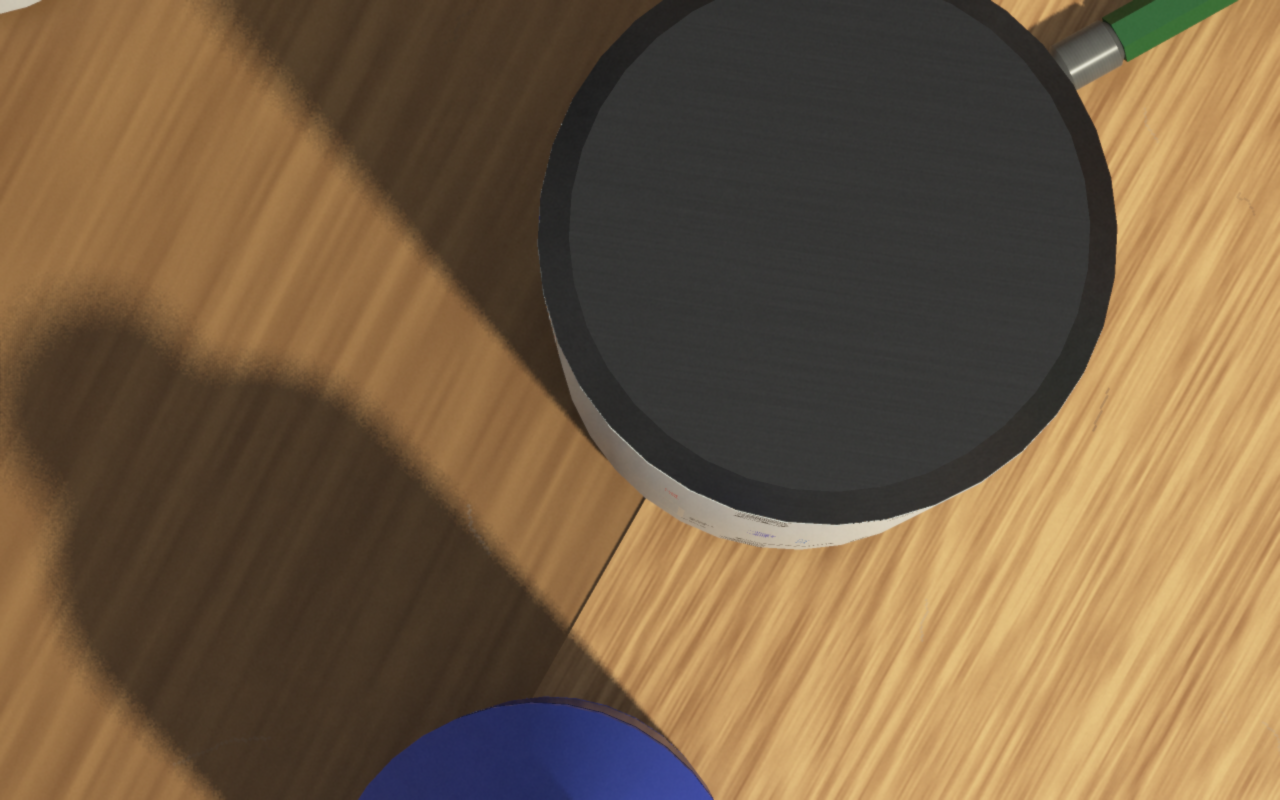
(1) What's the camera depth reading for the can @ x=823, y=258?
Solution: Approximately 44.1 cm
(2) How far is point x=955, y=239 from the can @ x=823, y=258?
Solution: Approximately 1.7 cm
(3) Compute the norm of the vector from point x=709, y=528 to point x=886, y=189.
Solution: Approximately 9.8 cm
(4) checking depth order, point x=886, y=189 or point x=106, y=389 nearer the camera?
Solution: Point x=886, y=189
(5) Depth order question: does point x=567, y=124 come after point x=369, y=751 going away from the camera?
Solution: No
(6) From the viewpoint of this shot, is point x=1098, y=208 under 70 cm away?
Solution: Yes
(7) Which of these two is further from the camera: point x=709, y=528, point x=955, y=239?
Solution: Point x=709, y=528
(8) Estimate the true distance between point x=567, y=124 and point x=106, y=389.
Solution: Approximately 13.4 cm
